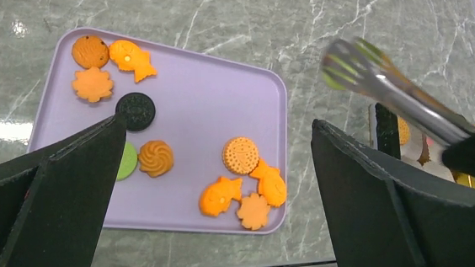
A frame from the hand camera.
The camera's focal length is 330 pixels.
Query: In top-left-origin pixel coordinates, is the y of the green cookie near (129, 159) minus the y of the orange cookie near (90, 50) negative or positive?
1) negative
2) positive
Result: 2
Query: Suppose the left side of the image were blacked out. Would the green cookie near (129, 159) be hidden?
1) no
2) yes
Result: 2
